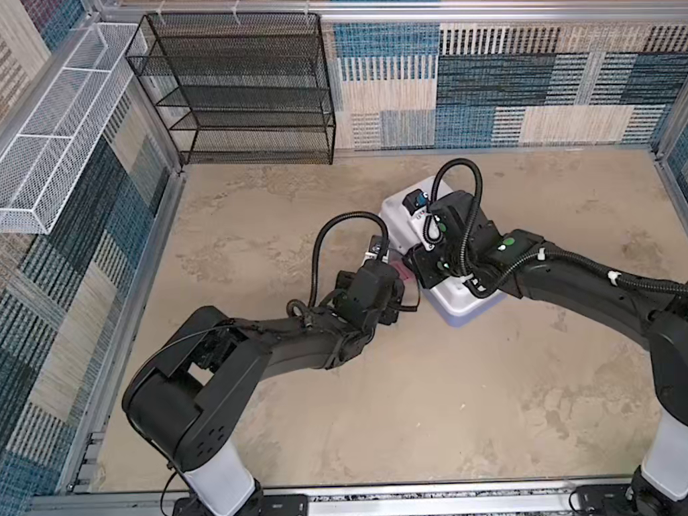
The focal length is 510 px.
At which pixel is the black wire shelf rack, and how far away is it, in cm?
(231, 88), 112.6 cm
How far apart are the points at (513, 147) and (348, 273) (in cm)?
60.8
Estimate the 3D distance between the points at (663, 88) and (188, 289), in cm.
111.8
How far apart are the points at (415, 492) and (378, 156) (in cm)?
74.2
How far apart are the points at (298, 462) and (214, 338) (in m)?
0.385
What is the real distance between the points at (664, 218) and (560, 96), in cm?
35.5
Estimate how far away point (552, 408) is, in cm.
85.5
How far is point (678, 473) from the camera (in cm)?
60.7
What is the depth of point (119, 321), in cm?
101.6
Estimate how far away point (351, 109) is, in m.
1.176
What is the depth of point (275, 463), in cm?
80.8
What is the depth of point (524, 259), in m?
0.628
